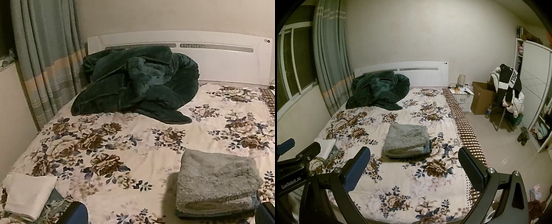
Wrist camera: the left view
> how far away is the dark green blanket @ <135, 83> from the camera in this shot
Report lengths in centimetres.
134.3 centimetres, roughly.
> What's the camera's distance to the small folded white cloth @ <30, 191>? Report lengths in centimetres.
Roughly 80.2 centimetres.
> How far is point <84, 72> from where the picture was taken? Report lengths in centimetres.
Roughly 205.0 centimetres from the viewpoint.
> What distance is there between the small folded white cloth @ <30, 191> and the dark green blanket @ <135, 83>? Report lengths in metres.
About 0.900 metres.
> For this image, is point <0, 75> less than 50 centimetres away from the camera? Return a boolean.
false
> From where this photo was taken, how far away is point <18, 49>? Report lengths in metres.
Roughly 1.261 metres from the viewpoint.
